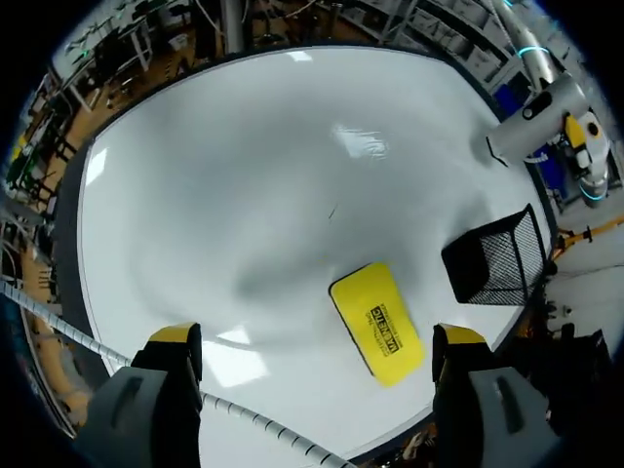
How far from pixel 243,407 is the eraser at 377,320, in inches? 6.1
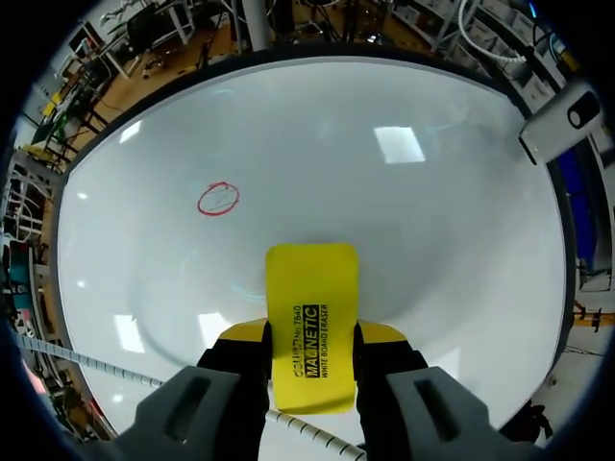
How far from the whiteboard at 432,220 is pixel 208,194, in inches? 6.8
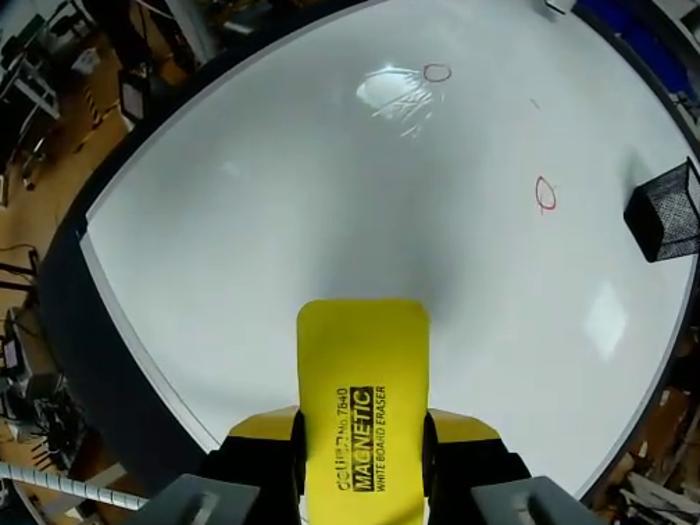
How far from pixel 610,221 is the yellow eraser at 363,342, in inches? 11.6
